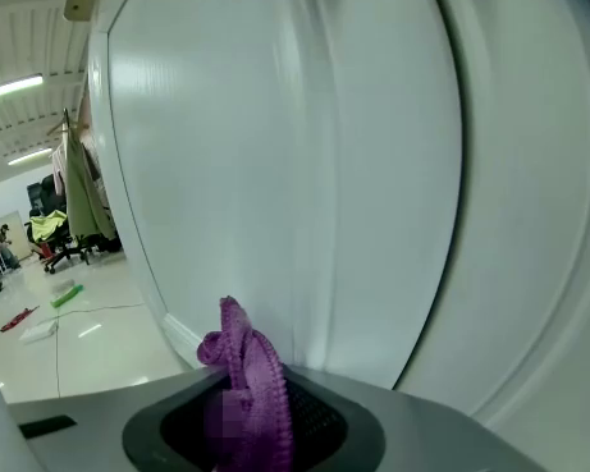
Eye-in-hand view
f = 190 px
more remote of the point at (204, 296) and the point at (269, 425)	The point at (204, 296).
camera depth of the door panel near (265, 160)	0.065 m.
depth order the point at (394, 296) vs the point at (152, 244) - farther	The point at (152, 244).
depth reading for the cloth near (248, 421)	0.053 m.
the point at (207, 384) distance from viewpoint	0.063 m.
the point at (334, 314) observed depth	0.066 m.
